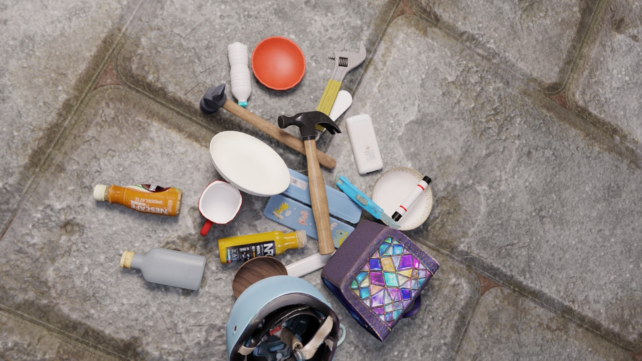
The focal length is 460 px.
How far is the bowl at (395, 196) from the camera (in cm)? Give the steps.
Endpoints: (383, 172), (426, 220)
Physical size ~ 14.7 cm
Size in the image = sqrt((426 - 383)**2 + (220 - 172)**2) = 64 px
Depth = focal length * physical size / size in the image = 460 * 14.7 / 64 = 105.7 cm
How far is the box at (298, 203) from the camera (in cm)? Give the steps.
Endpoints: (270, 197), (350, 233)
Physical size ~ 19.6 cm
Size in the image = sqrt((350 - 270)**2 + (233 - 197)**2) = 88 px
Depth = focal length * physical size / size in the image = 460 * 19.6 / 88 = 102.5 cm
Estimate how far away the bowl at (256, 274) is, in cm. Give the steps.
Endpoints: (232, 291), (285, 266)
Physical size ~ 12.3 cm
Size in the image = sqrt((285 - 232)**2 + (291 - 266)**2) = 59 px
Depth = focal length * physical size / size in the image = 460 * 12.3 / 59 = 95.9 cm
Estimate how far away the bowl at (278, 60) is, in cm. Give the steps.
Endpoints: (251, 63), (305, 63)
Physical size ~ 12.3 cm
Size in the image = 305 - 251 = 54 px
Depth = focal length * physical size / size in the image = 460 * 12.3 / 54 = 104.8 cm
